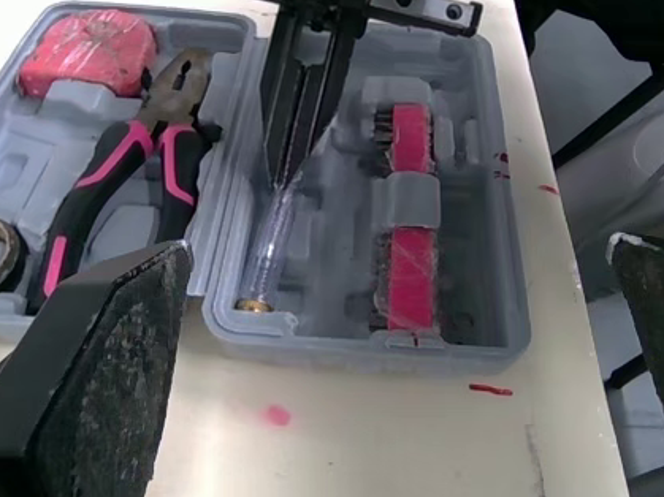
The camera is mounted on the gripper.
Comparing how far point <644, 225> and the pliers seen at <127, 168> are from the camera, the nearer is the pliers seen at <127, 168>.
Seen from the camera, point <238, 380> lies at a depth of 24 centimetres.
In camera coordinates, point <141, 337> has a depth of 8 centimetres.
